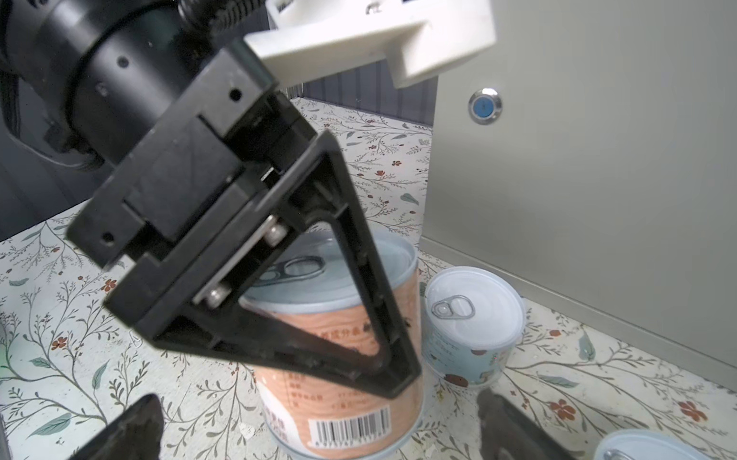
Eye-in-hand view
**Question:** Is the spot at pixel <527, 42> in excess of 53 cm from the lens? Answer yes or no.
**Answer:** No.

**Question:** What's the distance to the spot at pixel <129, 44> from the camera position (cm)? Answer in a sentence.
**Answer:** The spot at pixel <129, 44> is at a depth of 8.3 cm.

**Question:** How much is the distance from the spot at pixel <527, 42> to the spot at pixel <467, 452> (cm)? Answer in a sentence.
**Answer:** The straight-line distance between the spot at pixel <527, 42> and the spot at pixel <467, 452> is 27.9 cm.

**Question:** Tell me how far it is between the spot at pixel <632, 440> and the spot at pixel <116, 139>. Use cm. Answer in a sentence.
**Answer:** A straight line from the spot at pixel <632, 440> to the spot at pixel <116, 139> would be 28.9 cm long.

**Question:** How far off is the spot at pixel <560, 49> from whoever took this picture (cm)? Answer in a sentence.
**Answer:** The spot at pixel <560, 49> has a depth from the camera of 23.5 cm.

